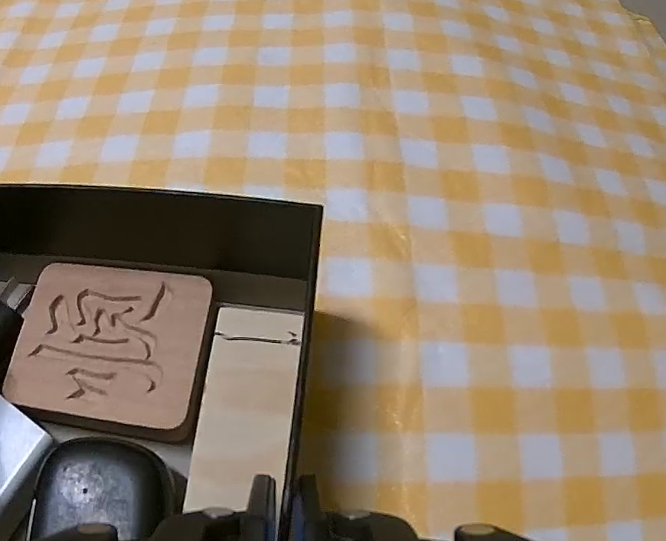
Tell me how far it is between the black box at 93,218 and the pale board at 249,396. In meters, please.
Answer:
0.087
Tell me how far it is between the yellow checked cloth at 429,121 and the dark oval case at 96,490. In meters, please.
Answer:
0.248
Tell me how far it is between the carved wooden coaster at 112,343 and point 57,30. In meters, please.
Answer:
0.272
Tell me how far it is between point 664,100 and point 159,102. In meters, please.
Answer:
0.352
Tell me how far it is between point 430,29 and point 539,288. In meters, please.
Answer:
0.197
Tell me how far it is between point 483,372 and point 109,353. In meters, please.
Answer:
0.151
